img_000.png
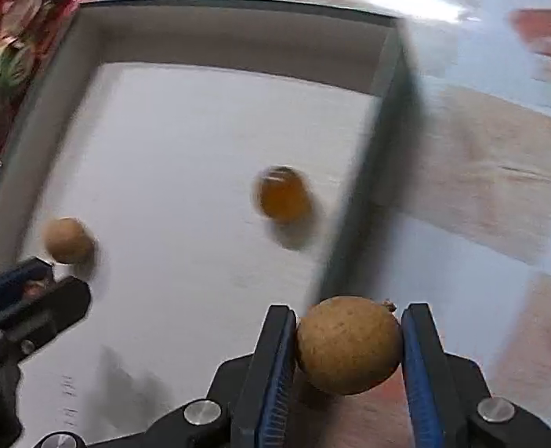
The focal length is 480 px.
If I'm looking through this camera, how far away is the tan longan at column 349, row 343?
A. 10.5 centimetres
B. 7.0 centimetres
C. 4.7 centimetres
A
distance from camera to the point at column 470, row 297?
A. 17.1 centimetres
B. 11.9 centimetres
A
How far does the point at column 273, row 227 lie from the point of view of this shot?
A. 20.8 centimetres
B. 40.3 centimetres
A
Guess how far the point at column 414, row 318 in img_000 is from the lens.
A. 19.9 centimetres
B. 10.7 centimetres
B
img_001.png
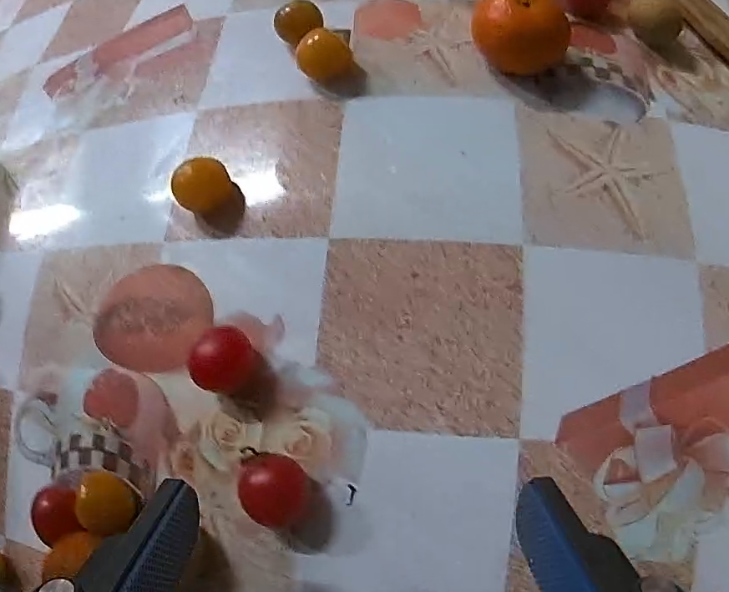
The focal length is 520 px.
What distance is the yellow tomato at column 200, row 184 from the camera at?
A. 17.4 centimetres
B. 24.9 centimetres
A
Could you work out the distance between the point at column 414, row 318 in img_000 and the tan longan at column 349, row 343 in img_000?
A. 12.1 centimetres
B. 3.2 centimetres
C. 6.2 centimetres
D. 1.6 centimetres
D
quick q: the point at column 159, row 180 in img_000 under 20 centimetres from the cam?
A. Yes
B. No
B
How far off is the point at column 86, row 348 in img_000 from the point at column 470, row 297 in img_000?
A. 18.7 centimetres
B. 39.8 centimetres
A
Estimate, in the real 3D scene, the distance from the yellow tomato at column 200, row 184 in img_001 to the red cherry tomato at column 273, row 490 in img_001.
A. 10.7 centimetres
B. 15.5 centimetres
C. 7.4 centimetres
A
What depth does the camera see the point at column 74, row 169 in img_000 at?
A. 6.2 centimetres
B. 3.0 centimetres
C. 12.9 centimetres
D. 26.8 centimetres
D
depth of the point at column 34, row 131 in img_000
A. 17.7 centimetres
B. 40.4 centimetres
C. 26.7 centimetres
C
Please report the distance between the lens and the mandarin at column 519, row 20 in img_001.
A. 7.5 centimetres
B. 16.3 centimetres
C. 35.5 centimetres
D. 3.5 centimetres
B
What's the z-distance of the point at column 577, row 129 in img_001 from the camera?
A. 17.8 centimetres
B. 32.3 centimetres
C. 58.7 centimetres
A
